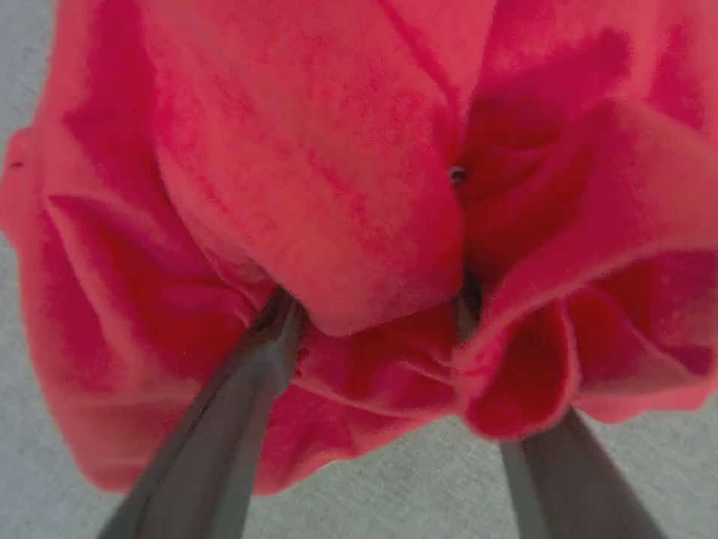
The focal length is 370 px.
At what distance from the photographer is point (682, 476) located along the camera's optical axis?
11.6 cm

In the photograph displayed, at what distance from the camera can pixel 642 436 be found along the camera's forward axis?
0.115 metres

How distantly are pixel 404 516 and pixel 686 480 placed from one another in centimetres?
9.4

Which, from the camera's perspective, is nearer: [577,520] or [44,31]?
[577,520]

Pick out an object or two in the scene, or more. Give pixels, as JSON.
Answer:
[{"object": "garment", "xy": [306, 165]}]

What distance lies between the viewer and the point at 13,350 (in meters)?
0.134

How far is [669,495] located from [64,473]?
0.701ft

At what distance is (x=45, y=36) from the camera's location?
5.02 inches

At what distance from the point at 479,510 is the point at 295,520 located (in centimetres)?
6.3

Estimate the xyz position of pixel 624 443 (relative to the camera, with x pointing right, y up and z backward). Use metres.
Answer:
(0.086, -0.056, -0.116)

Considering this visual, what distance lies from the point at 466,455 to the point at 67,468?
14.5 cm

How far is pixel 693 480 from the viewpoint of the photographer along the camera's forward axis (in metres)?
0.116

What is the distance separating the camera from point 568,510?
0.054 metres

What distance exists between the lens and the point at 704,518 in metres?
0.117

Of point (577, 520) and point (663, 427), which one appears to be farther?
point (663, 427)

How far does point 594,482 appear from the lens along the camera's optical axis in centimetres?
5.5

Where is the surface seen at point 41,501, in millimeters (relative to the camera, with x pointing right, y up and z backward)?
(-122, -90, -138)
